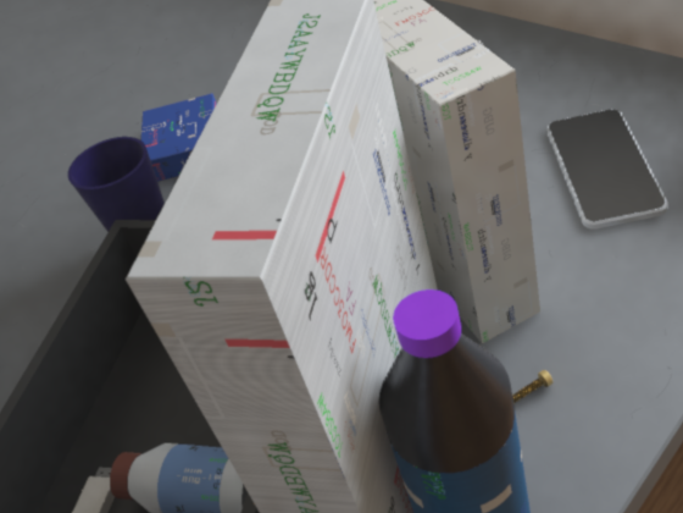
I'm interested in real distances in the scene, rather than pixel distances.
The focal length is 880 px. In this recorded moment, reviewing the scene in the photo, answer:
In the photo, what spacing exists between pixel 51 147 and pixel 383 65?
0.593 m

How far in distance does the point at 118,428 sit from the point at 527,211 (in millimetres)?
335

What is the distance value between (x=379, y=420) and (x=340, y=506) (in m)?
0.053

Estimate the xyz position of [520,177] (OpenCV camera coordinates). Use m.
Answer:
(0.114, -0.050, 0.553)

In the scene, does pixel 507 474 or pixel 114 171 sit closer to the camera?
pixel 507 474

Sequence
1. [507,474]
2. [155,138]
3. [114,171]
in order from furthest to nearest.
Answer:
[155,138] → [114,171] → [507,474]

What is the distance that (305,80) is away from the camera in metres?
0.394

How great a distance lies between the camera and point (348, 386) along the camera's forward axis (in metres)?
0.404

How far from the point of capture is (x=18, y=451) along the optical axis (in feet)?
1.971

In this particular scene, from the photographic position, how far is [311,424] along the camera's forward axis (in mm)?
373

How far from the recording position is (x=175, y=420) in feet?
2.131

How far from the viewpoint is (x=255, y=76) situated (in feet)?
1.329

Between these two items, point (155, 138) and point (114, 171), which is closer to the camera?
point (114, 171)

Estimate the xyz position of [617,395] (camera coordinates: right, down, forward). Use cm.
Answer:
(18.5, 9.3, 58.1)

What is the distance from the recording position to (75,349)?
0.655m

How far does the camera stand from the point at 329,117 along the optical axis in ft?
1.247

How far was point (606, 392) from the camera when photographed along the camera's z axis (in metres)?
0.584

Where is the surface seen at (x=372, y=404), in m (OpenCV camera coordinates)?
(0.016, 0.074, 0.443)

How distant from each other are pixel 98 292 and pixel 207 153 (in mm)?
344

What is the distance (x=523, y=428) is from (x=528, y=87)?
0.388 m

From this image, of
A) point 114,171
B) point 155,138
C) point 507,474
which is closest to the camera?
point 507,474

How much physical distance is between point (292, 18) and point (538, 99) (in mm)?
446
